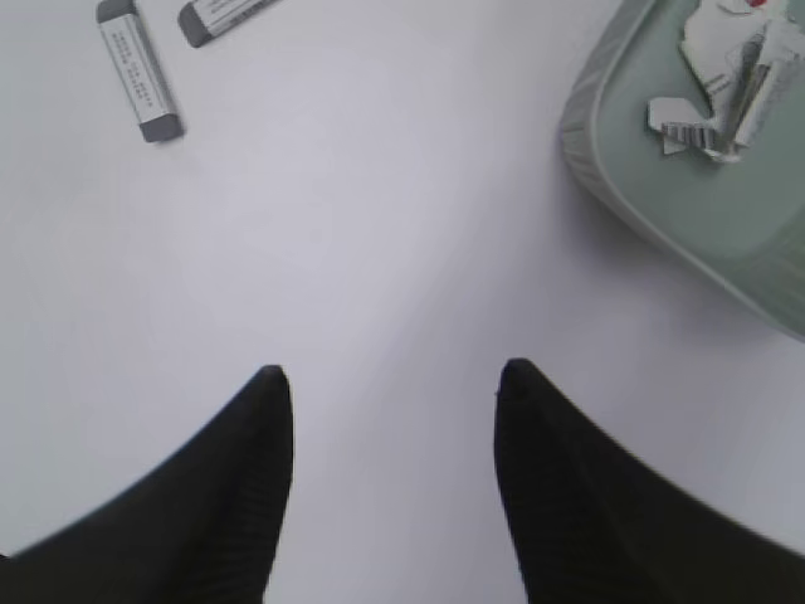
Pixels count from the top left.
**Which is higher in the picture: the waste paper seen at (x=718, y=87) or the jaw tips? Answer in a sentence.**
The waste paper seen at (x=718, y=87) is higher in the picture.

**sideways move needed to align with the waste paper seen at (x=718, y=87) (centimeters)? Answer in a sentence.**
The left/right displacement of the waste paper seen at (x=718, y=87) relative to the tool tip is 14.4 cm to the right.

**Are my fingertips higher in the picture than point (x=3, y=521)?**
Yes.

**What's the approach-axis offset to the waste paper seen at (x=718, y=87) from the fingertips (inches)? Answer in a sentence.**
Counting only the direction the gripper points, the waste paper seen at (x=718, y=87) is ahead of the jaw tips by 7.1 in.

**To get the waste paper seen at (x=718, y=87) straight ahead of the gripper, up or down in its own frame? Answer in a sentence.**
In the gripper frame, pointing straight at the waste paper seen at (x=718, y=87) requires the gripper to move up.

